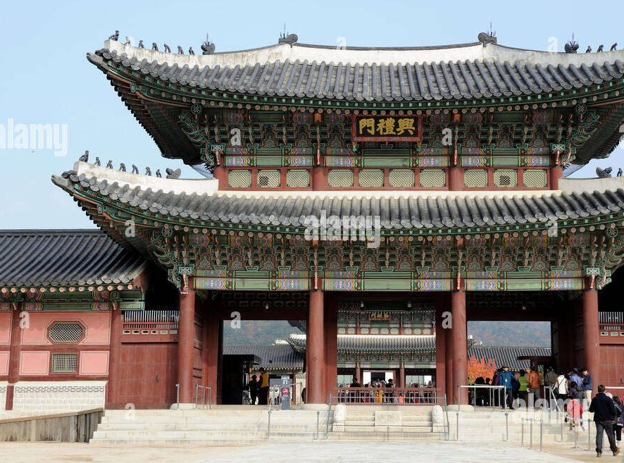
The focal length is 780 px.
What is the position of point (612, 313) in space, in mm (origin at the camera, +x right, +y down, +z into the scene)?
(9201, 2498, 23406)

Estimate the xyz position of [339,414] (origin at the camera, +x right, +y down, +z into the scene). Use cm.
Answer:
(74, 498, 2095)

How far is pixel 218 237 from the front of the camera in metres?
23.5

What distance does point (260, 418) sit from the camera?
21.0 metres

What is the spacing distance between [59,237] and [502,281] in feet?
52.1

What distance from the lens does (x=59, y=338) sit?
81.1 ft

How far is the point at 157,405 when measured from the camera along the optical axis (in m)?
23.6

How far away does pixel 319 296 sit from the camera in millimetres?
23715

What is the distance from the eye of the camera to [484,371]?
191 feet

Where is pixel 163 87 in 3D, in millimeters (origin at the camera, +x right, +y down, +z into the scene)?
(-4416, -4282, 23487)

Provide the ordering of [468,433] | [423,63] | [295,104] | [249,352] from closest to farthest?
[468,433]
[295,104]
[423,63]
[249,352]

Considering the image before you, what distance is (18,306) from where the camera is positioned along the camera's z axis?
987 inches

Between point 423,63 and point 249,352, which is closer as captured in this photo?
point 423,63

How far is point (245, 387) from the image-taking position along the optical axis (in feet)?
113

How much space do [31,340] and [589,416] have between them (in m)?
16.9

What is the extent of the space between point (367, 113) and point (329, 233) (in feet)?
15.0

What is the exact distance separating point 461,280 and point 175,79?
34.4 feet

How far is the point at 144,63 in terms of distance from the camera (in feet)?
78.3

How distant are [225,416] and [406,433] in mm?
4999

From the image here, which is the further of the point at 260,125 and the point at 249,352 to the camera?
the point at 249,352

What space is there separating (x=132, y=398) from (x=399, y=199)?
1040 cm

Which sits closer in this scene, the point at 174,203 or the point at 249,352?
the point at 174,203

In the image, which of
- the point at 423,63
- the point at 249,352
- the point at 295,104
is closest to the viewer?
the point at 295,104
